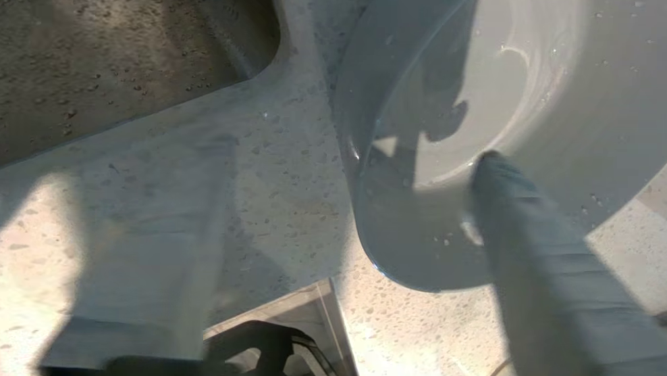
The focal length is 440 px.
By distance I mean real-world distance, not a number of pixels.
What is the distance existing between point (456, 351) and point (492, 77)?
22.3 cm

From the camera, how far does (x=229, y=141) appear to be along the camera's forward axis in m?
0.147

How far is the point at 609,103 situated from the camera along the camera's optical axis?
17.0 centimetres

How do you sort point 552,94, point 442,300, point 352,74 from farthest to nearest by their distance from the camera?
point 442,300 → point 552,94 → point 352,74

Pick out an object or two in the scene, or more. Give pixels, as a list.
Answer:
- steel sink (48,55)

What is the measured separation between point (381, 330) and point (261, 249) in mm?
118

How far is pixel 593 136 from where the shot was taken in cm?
17.6

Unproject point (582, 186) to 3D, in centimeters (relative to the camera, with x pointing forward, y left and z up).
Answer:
(18.0, -10.1, 0.0)

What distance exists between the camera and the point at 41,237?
0.141 m

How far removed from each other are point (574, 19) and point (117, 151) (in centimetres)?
16.8

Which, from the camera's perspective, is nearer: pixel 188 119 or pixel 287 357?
pixel 188 119

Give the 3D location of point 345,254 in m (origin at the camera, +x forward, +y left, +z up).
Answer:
(0.205, -0.005, -0.031)

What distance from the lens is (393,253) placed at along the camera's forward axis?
15.1 centimetres

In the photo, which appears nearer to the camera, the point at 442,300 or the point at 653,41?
the point at 653,41

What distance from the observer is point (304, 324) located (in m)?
0.333

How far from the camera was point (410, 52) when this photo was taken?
0.327 feet

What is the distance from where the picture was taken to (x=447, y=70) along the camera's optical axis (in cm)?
16.4

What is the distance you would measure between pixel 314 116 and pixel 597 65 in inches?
4.33
